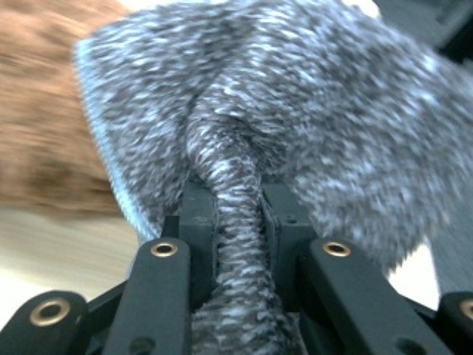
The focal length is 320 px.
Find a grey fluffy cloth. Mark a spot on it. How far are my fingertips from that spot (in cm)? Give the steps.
Where the fingertips would meet: at (228, 196), depth ≈ 11.2 cm
Grey fluffy cloth: at (240, 90), depth ≈ 8.6 cm
Forward = object depth - fingertip depth = 8.6 - 11.2 = -2.6 cm
Right of the fingertips ≈ 0.1 cm
Down from the fingertips ≈ -3.0 cm
Straight-line distance = sqrt(forward^2 + right^2 + down^2) = sqrt((-2.6)^2 + 0.1^2 + (-3.0)^2) = 4.0 cm
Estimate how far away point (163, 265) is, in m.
0.063
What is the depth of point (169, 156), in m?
0.093
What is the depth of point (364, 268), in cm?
6.4
